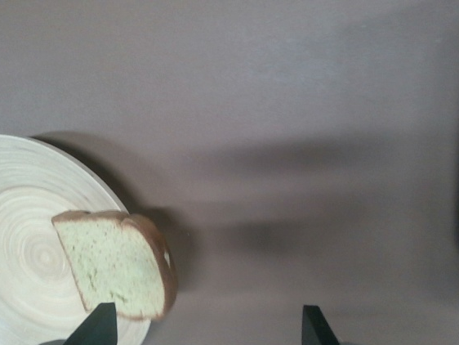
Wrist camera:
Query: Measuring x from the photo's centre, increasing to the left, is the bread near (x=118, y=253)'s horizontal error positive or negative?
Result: positive
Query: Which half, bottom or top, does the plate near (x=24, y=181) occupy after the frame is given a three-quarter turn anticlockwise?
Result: top
